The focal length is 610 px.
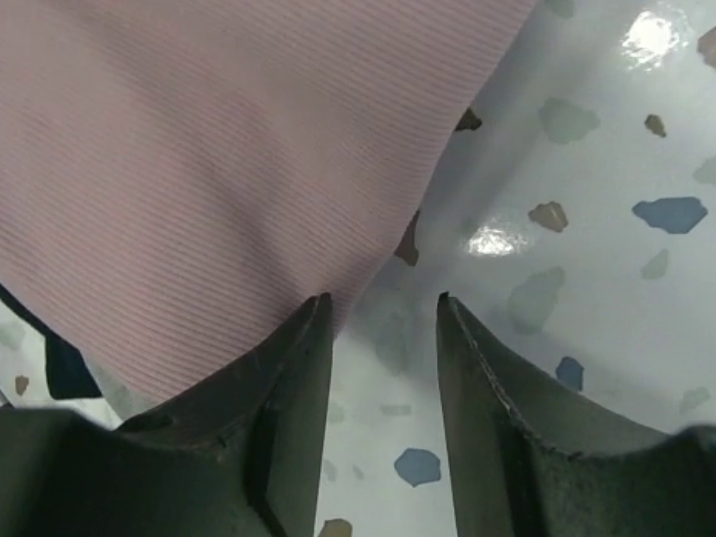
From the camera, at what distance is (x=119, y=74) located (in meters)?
0.15

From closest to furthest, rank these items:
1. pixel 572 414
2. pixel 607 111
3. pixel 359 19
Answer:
pixel 572 414, pixel 359 19, pixel 607 111

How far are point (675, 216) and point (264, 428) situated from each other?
115mm

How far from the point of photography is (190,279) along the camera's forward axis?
0.15 meters

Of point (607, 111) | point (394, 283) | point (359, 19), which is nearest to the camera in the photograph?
point (359, 19)

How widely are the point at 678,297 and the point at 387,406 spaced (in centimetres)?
9.0

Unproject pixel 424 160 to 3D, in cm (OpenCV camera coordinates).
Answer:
(1.5, -2.5, 13.9)

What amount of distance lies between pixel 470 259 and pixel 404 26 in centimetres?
7.2

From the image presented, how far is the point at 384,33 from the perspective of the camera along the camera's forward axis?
0.398ft

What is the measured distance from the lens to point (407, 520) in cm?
19.1

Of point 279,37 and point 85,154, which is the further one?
point 85,154

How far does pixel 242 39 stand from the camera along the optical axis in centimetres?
13.2

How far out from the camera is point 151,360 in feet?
0.49

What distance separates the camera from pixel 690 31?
0.13 metres

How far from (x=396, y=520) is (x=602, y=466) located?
165 mm

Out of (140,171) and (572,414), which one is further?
(140,171)

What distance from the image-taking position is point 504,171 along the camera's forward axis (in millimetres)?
161

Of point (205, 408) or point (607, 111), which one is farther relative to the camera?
point (607, 111)

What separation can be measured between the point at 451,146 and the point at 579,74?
1.52 inches

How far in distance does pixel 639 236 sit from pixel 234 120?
103 mm

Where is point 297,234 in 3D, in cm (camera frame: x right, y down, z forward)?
(-1.5, -0.9, 15.2)

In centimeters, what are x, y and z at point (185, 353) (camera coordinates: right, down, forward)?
(-4.1, 2.0, 14.9)

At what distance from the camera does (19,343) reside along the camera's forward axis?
28.7 cm
